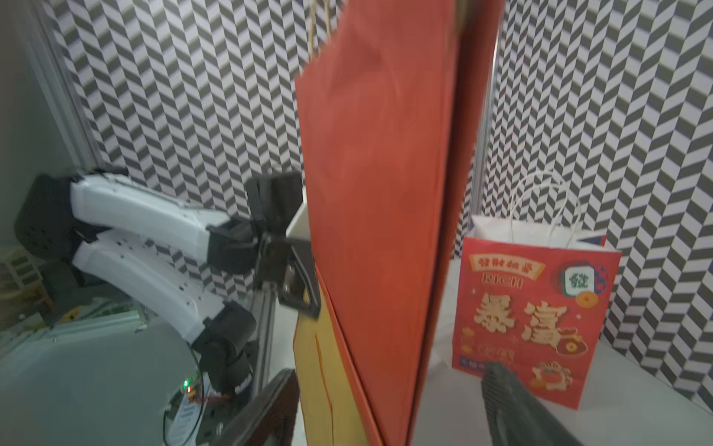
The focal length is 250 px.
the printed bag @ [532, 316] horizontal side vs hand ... right
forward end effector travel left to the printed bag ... 23.4 cm
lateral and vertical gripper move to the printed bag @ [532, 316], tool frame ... 24.2 cm right and 19.5 cm down
